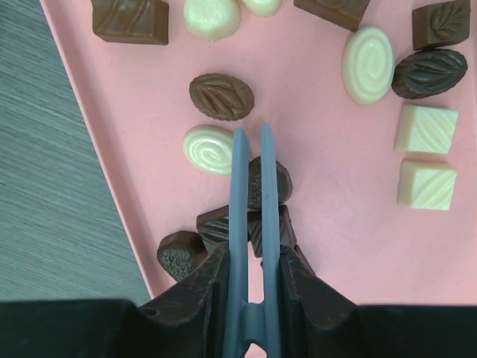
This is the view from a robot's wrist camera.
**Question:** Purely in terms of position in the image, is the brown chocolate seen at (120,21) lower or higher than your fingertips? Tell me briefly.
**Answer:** In the image, the brown chocolate seen at (120,21) appears higher than the fingertips.

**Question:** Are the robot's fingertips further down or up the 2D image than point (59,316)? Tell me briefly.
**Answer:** The robot's fingertips are further up in the 2D image.

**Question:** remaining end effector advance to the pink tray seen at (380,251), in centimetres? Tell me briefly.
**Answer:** Roughly 3.7 cm.

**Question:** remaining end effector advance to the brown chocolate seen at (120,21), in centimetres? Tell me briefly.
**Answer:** Roughly 9.8 cm.

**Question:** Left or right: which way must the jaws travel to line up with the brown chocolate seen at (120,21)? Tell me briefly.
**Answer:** Left for the brown chocolate seen at (120,21).

